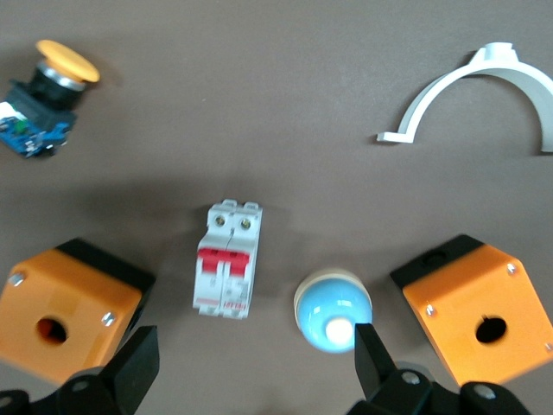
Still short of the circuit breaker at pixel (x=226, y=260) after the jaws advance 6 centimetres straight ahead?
Nope.

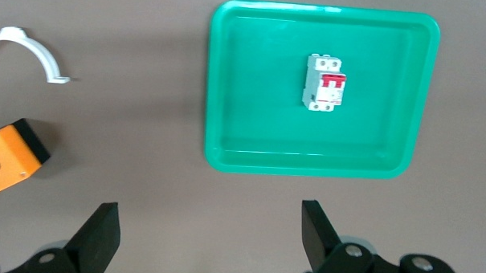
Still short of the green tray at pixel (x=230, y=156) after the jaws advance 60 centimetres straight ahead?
Nope.

